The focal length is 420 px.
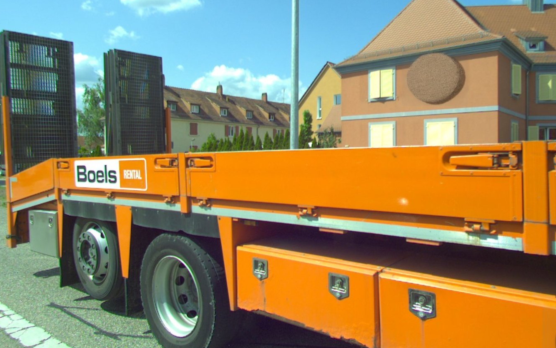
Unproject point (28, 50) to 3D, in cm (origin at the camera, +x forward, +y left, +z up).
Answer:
(560, 346, 166)

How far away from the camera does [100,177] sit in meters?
3.74

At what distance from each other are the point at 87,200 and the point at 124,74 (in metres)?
3.16

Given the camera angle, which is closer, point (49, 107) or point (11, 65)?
point (11, 65)

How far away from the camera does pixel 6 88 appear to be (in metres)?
5.25

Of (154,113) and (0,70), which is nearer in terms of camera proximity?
(0,70)

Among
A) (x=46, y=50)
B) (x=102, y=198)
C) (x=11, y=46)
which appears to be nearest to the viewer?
(x=102, y=198)

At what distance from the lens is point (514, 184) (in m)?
1.60

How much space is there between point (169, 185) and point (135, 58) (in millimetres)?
4392

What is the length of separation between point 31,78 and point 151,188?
12.0ft

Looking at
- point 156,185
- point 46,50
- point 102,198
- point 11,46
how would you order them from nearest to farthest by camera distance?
point 156,185, point 102,198, point 11,46, point 46,50

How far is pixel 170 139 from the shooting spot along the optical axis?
710cm

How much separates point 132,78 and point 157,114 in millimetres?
716

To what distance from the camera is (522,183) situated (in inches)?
62.5

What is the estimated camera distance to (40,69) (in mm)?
5565

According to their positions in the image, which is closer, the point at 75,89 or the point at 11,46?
the point at 11,46

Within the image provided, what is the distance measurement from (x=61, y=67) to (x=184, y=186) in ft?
13.5

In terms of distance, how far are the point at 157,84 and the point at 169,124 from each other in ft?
2.22

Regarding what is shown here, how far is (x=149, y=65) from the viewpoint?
22.5ft

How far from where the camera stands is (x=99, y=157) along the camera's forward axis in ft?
12.0

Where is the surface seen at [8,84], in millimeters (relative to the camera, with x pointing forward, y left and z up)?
(5306, 3539, 1134)

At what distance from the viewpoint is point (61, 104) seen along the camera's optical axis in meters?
5.87

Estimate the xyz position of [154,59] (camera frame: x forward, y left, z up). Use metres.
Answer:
(6.95, 2.11, 1.89)
